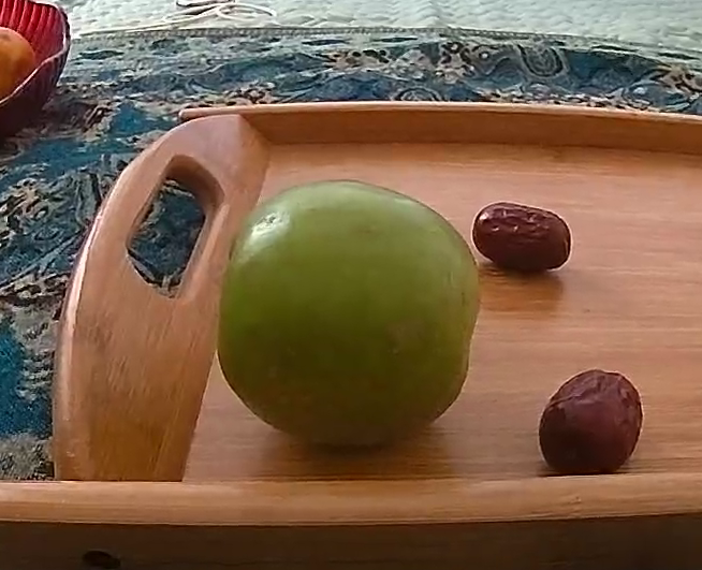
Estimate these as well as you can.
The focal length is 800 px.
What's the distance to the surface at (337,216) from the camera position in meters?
0.161 m

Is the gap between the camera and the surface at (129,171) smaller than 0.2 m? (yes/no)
No

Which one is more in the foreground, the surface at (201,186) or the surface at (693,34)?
The surface at (201,186)

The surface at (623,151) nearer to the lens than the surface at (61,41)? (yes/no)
Yes

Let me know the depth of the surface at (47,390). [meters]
0.213 m

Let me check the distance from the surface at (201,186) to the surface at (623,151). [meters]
0.192 m

